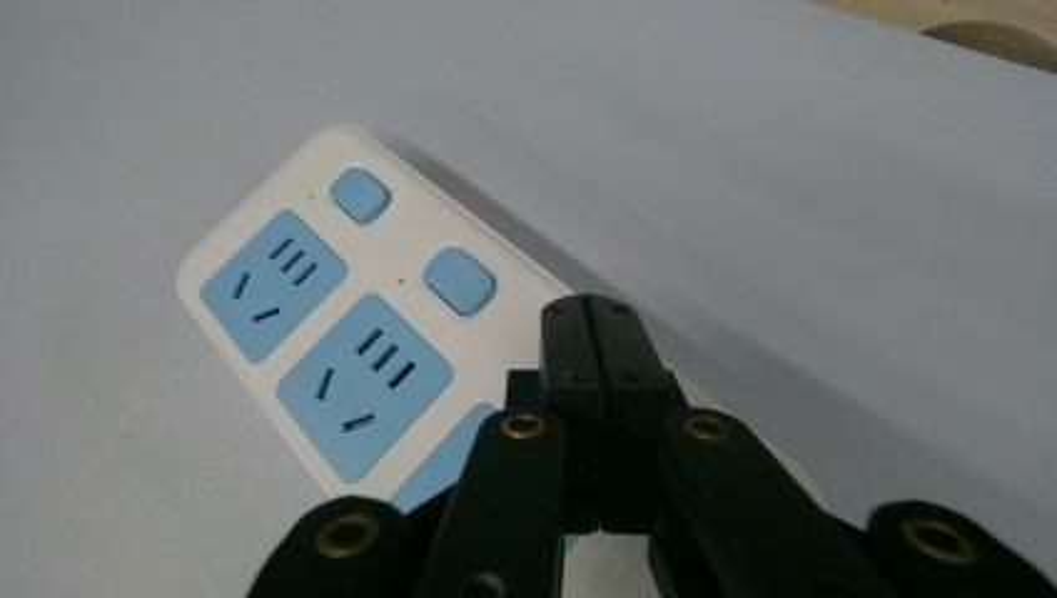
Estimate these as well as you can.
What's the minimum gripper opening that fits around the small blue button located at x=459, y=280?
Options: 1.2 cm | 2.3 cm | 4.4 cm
1.2 cm
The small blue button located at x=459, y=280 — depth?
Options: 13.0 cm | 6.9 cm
13.0 cm
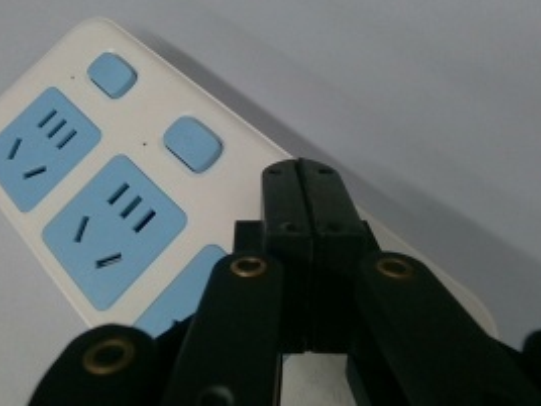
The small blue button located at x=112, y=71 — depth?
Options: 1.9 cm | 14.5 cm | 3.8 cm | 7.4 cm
14.5 cm
